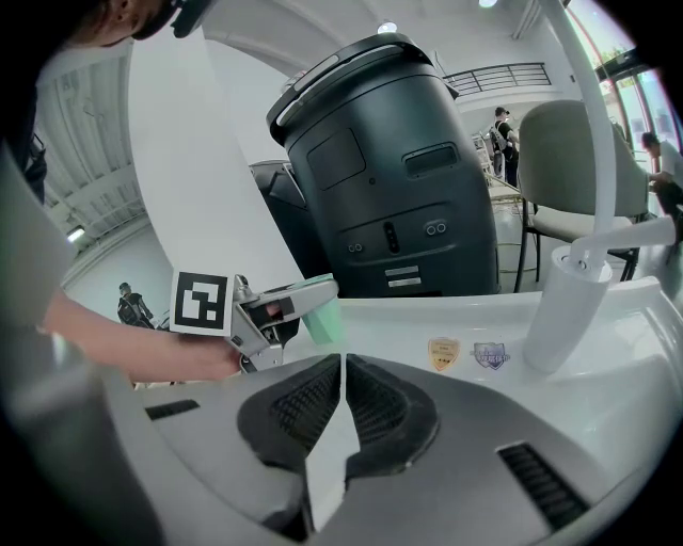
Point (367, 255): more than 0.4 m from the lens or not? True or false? true
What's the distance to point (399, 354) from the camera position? roughly 0.194 m
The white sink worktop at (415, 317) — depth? roughly 0.221 m
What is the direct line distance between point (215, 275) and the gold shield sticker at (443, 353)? roughly 0.266 m
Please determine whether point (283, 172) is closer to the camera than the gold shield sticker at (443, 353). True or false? false
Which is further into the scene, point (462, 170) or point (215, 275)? point (462, 170)
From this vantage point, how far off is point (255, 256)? roughly 0.320 m
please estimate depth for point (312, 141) roughly 0.368 m
